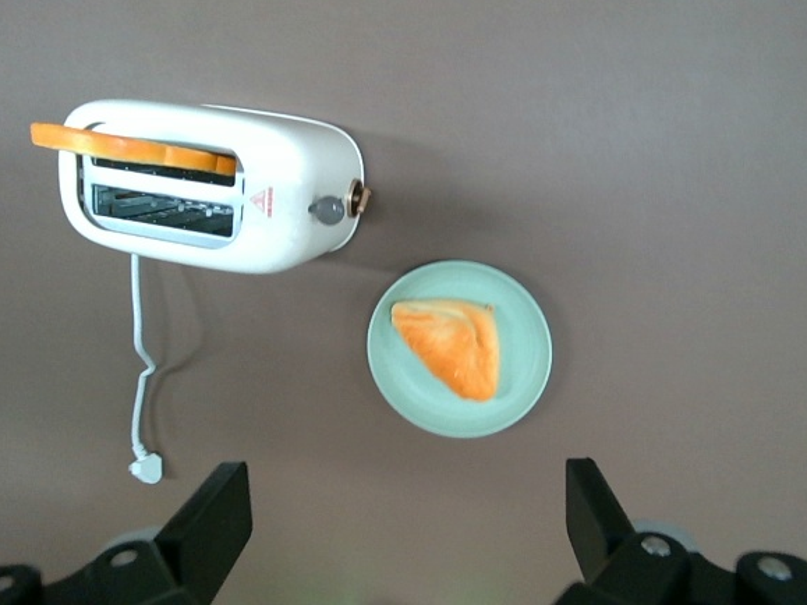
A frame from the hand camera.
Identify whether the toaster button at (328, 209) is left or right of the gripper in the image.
left
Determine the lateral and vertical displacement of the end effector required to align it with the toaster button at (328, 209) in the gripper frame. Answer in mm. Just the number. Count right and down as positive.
-87, -67
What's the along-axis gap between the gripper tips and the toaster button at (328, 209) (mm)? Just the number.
289
